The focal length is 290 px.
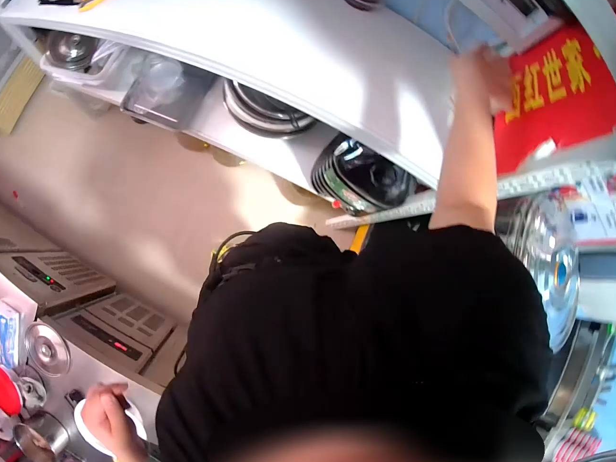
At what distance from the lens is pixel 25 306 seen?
0.455 metres

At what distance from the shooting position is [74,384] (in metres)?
0.481

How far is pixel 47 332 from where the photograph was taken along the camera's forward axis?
1.577 feet

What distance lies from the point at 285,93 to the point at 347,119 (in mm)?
126

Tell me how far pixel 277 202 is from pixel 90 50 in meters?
1.080

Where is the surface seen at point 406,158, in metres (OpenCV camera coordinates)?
(0.196, -0.140, 0.541)

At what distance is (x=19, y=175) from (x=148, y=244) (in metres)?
0.958

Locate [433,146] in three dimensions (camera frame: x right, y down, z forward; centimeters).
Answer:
(27.3, -17.7, 56.9)

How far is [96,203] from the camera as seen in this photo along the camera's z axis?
4.108ft

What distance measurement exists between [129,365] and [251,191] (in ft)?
3.142

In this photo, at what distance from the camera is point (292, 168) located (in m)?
1.006

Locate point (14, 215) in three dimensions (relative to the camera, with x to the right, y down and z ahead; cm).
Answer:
(-160.8, -8.4, 99.9)

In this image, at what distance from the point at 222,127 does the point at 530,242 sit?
0.954 meters

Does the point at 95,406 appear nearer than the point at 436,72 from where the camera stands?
Yes

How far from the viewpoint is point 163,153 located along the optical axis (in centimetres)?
139.9

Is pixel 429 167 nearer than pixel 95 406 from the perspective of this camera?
No

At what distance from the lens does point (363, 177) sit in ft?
2.298

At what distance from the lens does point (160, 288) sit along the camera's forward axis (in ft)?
4.032

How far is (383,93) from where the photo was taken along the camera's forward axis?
0.541m

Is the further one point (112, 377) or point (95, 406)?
point (112, 377)

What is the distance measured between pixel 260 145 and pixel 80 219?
1069 mm
